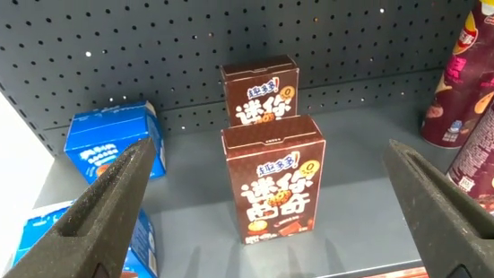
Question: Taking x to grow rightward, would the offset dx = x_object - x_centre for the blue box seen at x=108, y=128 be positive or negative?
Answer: negative

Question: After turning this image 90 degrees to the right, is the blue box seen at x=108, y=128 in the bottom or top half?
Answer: top

